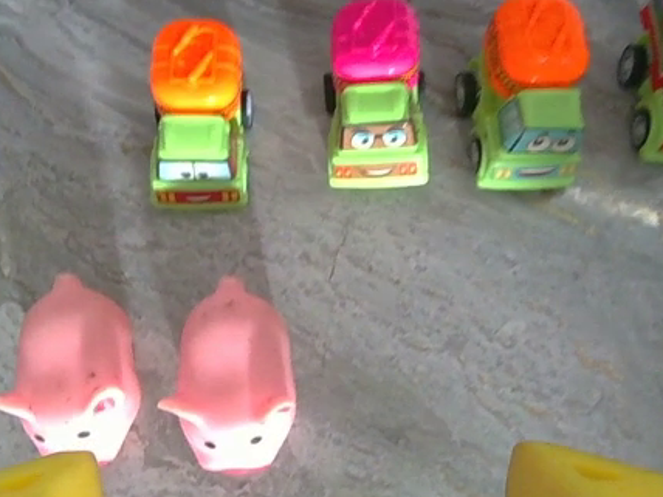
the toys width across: 3.1 centimetres
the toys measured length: 4.5 centimetres
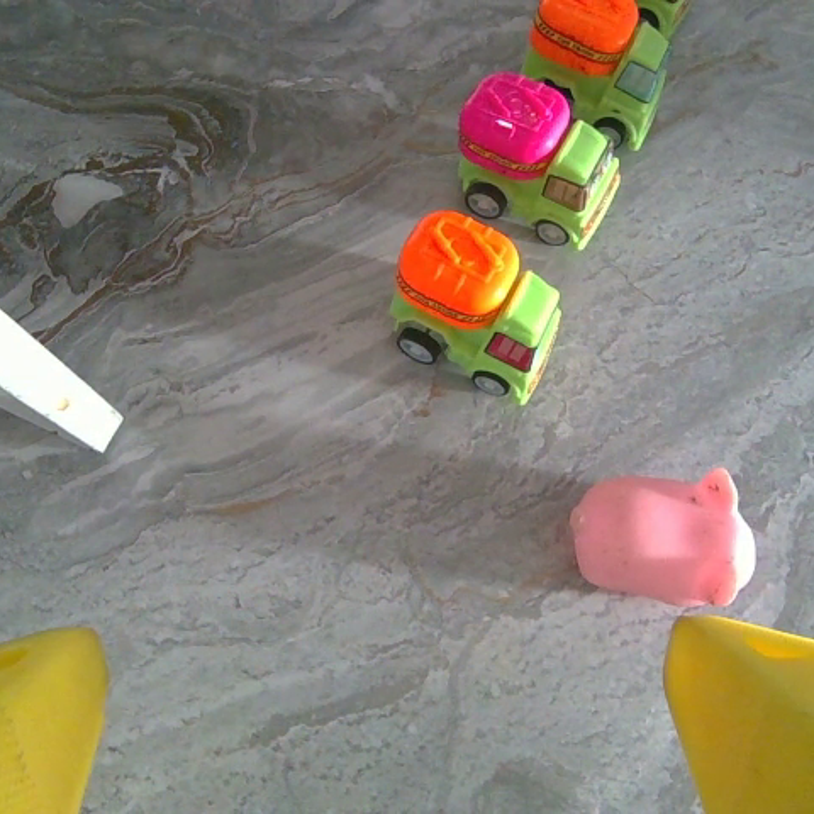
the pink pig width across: 4.2 centimetres
